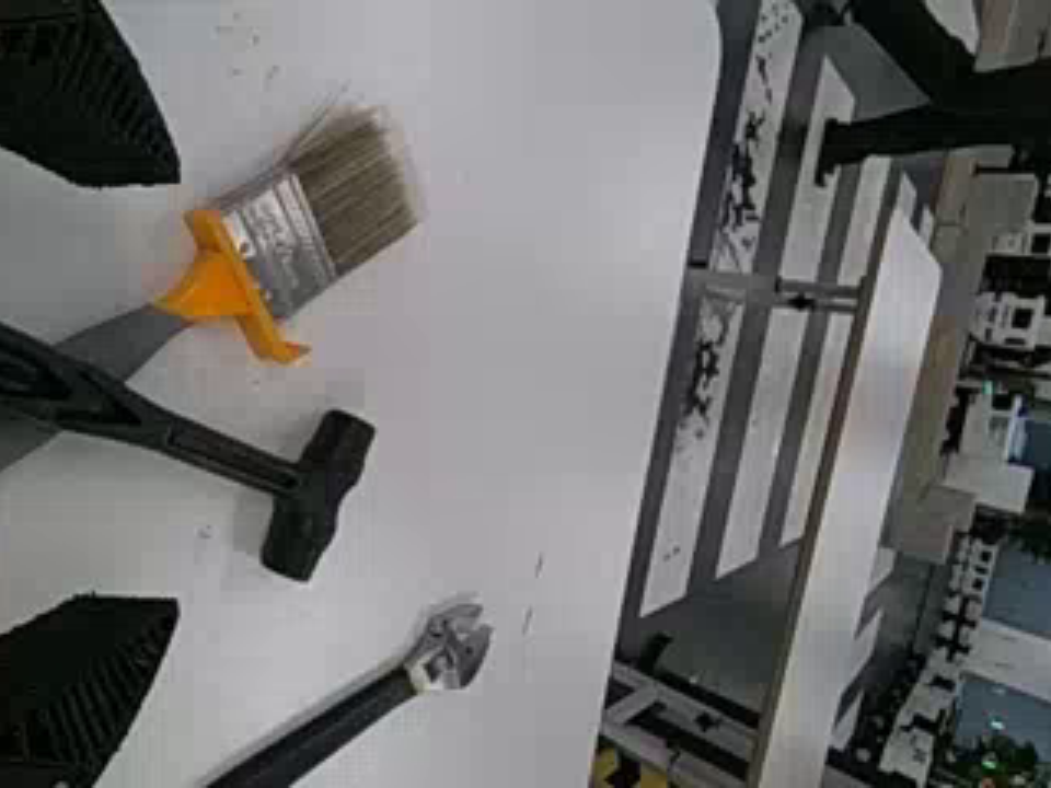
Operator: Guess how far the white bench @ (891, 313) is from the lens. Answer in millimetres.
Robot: 1167 millimeters
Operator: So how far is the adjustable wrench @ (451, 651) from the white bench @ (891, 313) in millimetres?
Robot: 1103 millimeters
